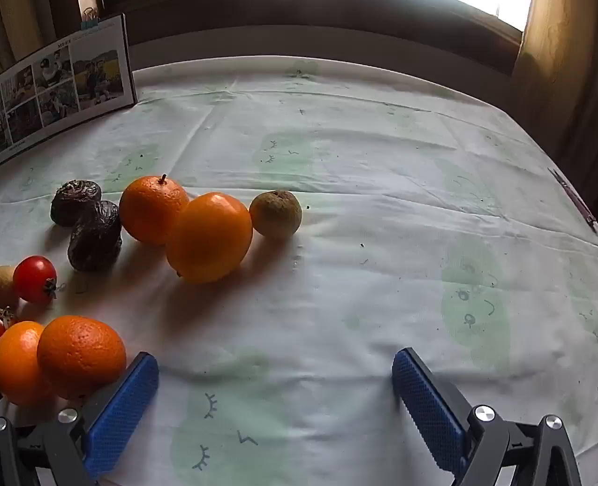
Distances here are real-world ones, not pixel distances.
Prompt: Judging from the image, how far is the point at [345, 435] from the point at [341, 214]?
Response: 12.0 cm

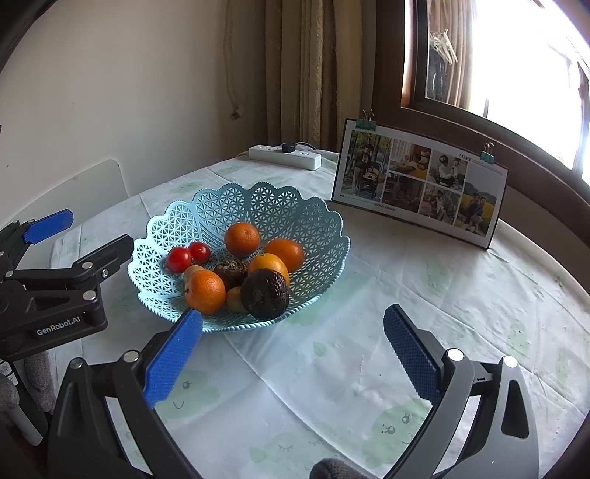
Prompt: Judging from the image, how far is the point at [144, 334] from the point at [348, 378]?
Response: 18.9 cm

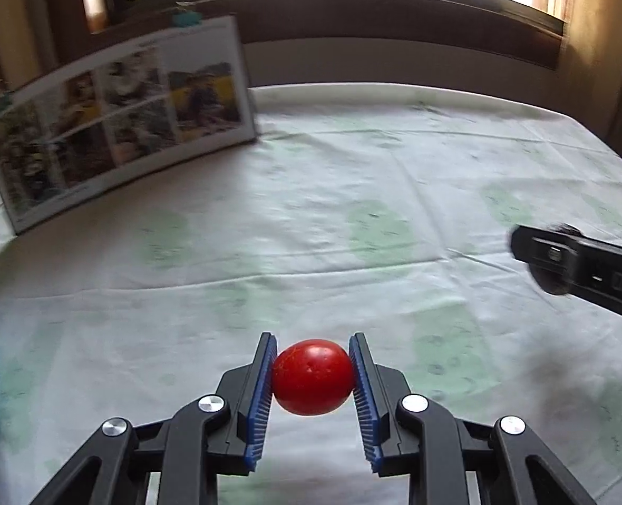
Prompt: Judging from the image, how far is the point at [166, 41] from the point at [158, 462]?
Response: 32.9 cm

